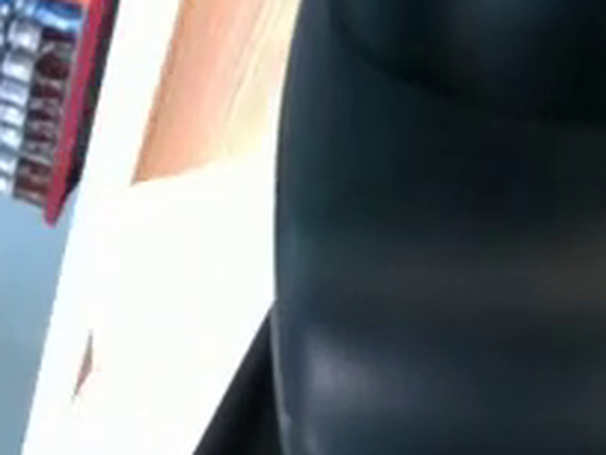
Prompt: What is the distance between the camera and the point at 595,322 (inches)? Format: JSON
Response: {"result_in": 1.9}

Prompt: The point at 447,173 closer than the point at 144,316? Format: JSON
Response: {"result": true}

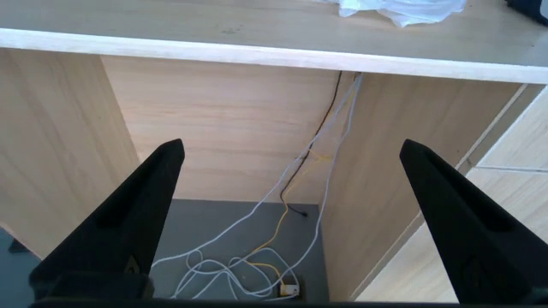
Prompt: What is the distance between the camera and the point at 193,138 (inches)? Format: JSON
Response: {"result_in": 40.9}

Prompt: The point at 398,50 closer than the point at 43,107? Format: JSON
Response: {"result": true}

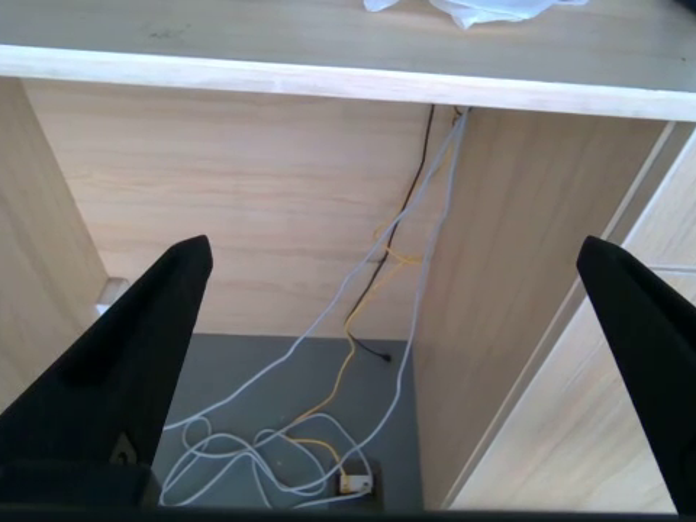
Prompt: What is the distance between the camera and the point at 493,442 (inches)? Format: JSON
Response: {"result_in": 25.3}

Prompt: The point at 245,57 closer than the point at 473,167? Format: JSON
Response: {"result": true}

